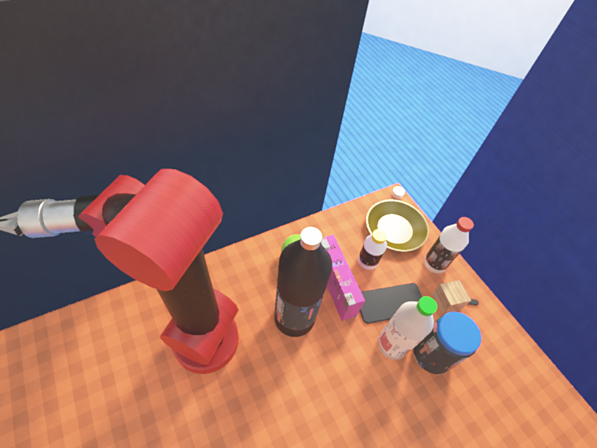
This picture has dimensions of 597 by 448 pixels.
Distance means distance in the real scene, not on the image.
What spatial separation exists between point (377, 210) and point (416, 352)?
1.201 ft

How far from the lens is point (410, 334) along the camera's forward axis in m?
0.648

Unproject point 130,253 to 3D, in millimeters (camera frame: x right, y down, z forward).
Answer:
(-173, 30, 384)

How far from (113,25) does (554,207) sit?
1.134m

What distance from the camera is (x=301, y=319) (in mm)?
693

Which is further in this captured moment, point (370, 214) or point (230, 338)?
point (370, 214)

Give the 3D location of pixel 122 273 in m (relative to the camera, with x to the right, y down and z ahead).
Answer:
(-0.612, 0.172, 1.293)

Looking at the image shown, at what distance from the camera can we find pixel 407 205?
976 mm

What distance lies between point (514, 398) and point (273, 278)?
0.542 metres

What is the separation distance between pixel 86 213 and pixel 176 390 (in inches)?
14.20

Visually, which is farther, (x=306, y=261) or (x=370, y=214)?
(x=370, y=214)

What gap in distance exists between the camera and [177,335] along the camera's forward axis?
608 mm

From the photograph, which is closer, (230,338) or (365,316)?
(230,338)

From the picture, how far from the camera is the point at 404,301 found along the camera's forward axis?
830 millimetres

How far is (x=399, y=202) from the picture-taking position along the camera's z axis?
38.56 inches

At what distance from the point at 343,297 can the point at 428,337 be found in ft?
0.572

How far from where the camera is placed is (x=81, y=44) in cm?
70.3

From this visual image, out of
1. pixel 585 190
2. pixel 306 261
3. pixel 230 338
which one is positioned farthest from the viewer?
pixel 585 190

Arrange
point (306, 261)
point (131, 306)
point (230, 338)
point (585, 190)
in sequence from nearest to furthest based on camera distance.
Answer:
point (306, 261)
point (230, 338)
point (131, 306)
point (585, 190)

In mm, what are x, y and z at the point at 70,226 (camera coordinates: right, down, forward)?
(-429, 5, 702)

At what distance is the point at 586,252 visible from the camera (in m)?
0.969

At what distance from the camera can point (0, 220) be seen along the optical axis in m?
0.731

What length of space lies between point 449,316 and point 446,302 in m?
0.129
